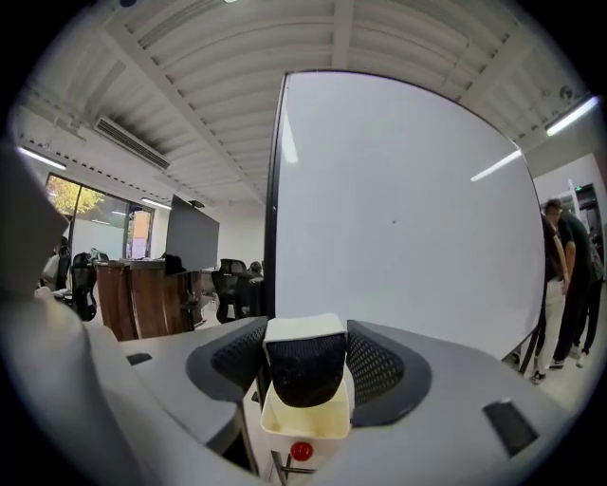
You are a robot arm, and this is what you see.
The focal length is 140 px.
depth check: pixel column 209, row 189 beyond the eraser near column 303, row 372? yes
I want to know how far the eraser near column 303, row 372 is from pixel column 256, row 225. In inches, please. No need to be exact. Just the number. 154
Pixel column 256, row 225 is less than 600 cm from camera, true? yes
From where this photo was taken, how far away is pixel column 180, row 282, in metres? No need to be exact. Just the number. 1.34
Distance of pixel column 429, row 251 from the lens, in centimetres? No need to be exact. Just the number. 20
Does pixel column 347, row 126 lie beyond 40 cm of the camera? no
